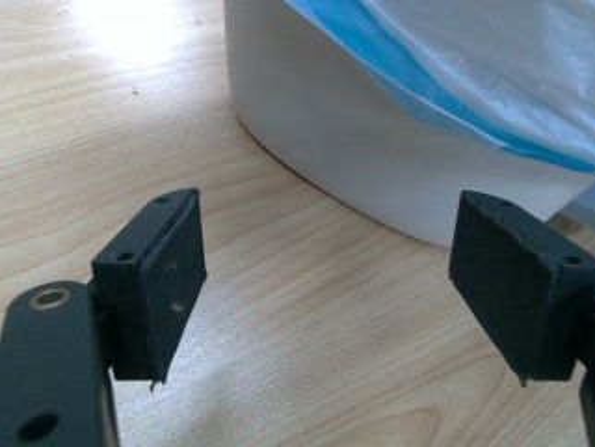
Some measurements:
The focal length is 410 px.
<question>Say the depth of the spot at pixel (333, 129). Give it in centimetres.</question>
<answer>That's 16.1 cm.</answer>
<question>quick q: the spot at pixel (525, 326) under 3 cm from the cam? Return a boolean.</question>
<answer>False</answer>
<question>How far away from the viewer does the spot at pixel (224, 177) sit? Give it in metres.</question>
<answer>Roughly 0.195 m from the viewpoint.</answer>
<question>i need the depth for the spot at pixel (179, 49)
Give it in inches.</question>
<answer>Roughly 9.7 in.</answer>
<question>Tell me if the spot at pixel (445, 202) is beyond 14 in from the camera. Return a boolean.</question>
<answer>False</answer>
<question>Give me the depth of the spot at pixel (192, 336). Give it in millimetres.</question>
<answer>The spot at pixel (192, 336) sits about 151 mm away.</answer>
